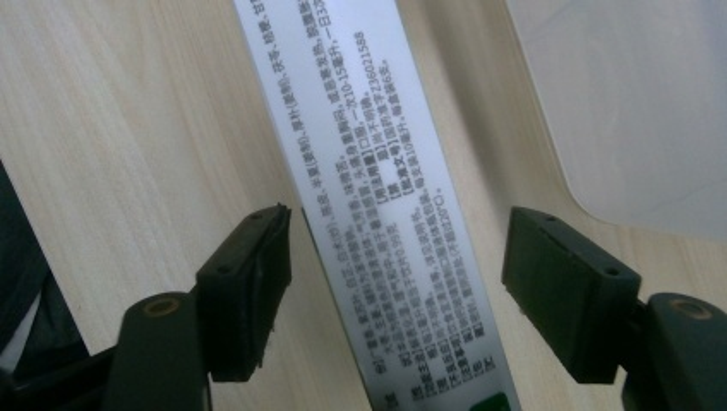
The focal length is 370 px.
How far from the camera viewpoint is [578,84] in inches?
5.62

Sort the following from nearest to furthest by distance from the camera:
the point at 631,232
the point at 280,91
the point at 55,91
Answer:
the point at 280,91 → the point at 55,91 → the point at 631,232

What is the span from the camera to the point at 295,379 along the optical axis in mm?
165

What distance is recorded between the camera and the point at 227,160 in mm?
155

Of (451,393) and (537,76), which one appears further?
(537,76)

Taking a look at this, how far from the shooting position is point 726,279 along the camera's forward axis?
17.8cm

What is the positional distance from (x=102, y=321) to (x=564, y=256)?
17.4 centimetres

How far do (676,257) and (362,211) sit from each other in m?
0.187

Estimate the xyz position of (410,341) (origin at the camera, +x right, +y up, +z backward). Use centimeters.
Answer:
(0.9, -2.4, -6.7)

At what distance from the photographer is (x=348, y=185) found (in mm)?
64

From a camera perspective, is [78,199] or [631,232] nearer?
[78,199]

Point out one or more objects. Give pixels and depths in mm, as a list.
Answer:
- carton (378, 180): 64 mm

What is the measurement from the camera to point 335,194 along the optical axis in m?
0.064

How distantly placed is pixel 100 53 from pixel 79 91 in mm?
17

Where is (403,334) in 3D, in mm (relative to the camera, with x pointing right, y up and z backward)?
(8, -23, -67)

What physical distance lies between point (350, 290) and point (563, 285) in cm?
4.6

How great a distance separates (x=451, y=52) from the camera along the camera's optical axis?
15.9cm

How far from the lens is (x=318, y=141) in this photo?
2.47 inches
